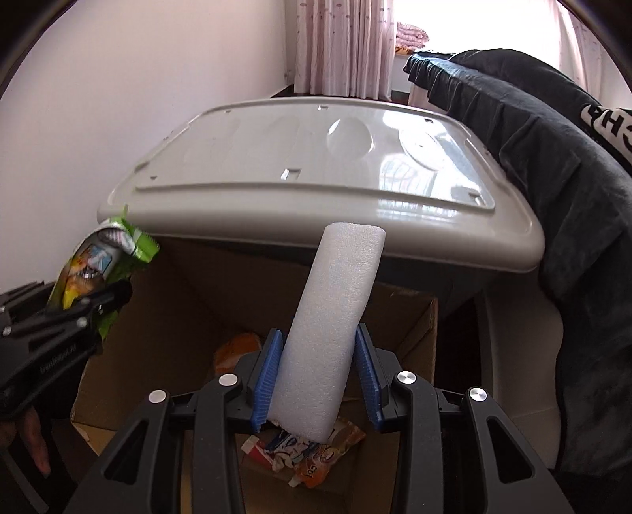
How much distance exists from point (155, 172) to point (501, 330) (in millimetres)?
631

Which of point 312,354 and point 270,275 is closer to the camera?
point 312,354

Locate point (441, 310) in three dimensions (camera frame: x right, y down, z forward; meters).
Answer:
(0.194, 0.056, 0.345)

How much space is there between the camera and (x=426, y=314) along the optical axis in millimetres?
227

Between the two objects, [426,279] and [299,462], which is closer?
[426,279]

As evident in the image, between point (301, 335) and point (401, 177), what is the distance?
0.229 meters

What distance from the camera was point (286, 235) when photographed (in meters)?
0.213

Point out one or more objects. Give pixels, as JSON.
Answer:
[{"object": "dark blanket", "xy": [561, 150]}]

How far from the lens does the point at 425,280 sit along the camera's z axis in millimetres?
273

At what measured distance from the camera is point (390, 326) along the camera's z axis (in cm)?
28.2

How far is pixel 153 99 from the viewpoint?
1.602 ft

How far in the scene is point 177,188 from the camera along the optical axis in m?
0.259

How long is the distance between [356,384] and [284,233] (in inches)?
13.49

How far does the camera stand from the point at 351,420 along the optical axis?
389 millimetres

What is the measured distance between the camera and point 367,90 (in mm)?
1519

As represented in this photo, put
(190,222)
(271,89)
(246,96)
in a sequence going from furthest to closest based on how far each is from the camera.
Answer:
(271,89)
(246,96)
(190,222)

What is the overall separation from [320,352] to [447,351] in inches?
17.26

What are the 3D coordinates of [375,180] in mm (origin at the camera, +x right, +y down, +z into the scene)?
(64, -106, 253)
